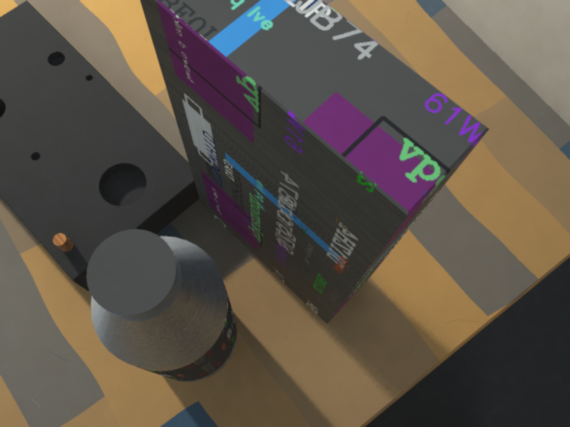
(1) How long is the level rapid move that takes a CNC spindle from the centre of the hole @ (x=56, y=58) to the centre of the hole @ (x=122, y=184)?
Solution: ~10.9 centimetres
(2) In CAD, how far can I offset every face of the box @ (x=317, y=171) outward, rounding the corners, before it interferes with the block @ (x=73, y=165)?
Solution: ~0.4 centimetres
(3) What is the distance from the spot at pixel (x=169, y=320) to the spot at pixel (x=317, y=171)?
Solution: ~8.0 centimetres
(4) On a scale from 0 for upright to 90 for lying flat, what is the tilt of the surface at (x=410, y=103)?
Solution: ~90°
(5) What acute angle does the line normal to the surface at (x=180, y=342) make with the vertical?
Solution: ~64°
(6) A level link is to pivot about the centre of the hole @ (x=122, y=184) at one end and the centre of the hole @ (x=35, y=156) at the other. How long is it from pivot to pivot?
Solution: ~6.0 centimetres
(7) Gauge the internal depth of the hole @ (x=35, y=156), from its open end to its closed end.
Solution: ~0.4 centimetres
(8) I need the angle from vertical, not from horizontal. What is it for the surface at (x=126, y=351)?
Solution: ~26°
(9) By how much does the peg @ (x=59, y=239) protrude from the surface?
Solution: ~1.2 centimetres
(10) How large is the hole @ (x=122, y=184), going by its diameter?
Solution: ~3.0 centimetres
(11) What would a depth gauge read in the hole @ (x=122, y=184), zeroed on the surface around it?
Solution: ~1.0 centimetres
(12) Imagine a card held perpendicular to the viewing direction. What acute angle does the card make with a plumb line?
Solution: ~69°
